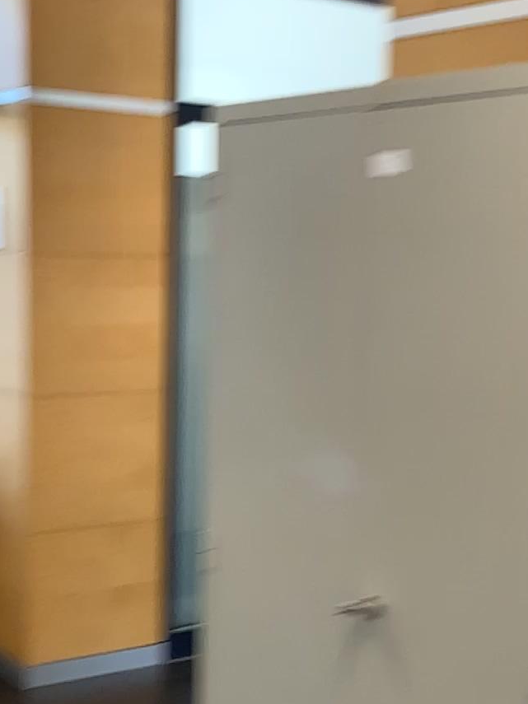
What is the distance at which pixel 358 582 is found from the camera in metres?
2.39

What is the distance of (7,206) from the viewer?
4616 mm

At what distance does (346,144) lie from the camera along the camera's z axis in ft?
7.93

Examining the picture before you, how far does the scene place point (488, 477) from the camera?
2149 mm

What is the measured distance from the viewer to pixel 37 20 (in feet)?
15.3

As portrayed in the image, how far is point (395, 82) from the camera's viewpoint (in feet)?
9.22

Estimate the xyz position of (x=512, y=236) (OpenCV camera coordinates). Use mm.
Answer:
(390, -178, 2109)

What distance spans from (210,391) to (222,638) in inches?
20.5

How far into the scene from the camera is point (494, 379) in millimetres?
2137

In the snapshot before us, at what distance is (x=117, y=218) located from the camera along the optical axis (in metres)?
4.91

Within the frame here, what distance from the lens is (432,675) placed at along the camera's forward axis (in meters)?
2.25

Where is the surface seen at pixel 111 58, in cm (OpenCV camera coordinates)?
(-54, -104, 481)

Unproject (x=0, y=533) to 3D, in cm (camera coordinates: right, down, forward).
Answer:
(-96, 66, 472)
